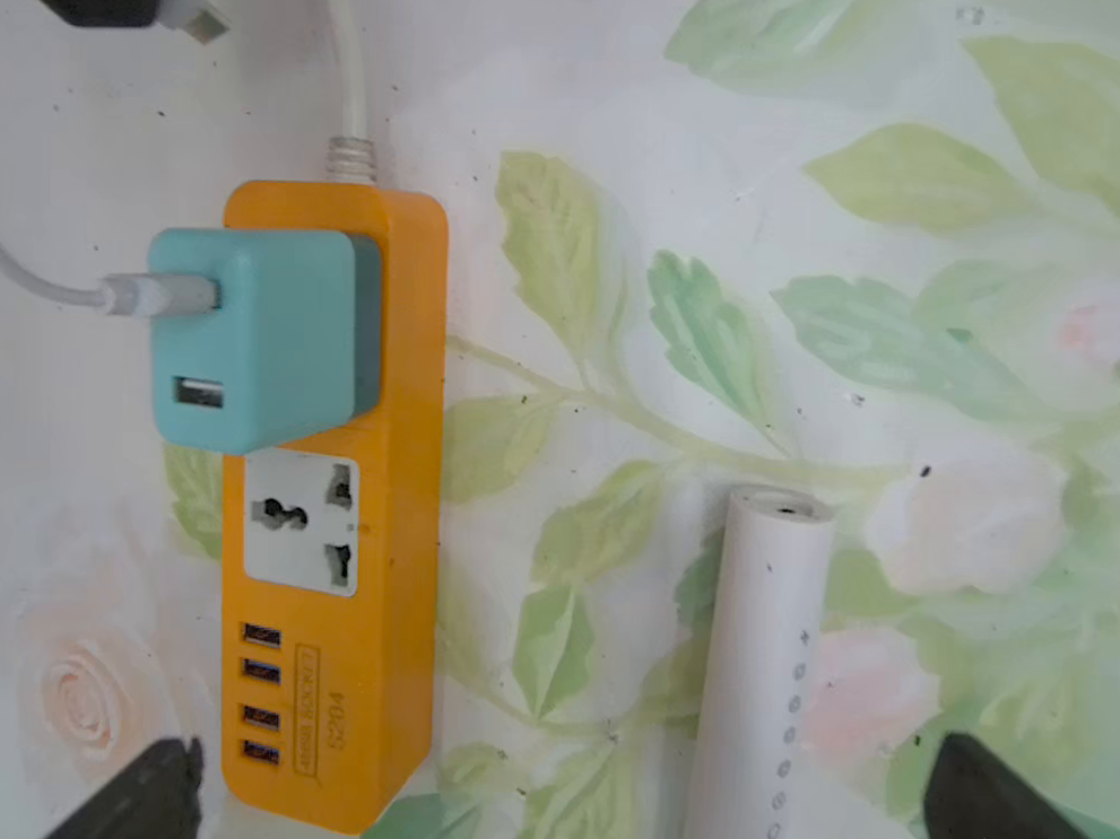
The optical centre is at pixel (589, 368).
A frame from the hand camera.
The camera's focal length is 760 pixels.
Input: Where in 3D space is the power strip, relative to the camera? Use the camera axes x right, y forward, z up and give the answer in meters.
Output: (-0.061, 0.197, -0.036)
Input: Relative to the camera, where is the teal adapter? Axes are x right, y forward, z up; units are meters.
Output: (-0.059, 0.148, -0.003)
